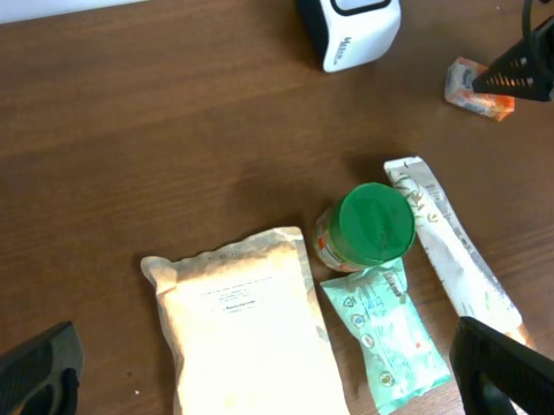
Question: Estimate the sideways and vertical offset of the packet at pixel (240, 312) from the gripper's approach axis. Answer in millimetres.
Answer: You'd move 24 millimetres to the left and 152 millimetres down.

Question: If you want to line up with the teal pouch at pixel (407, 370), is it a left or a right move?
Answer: Right, that's it.

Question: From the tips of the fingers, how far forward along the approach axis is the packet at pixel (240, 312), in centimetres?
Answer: Still 18.1 centimetres.

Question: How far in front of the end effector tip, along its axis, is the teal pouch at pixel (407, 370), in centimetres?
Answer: 15.6 centimetres from the fingertips.

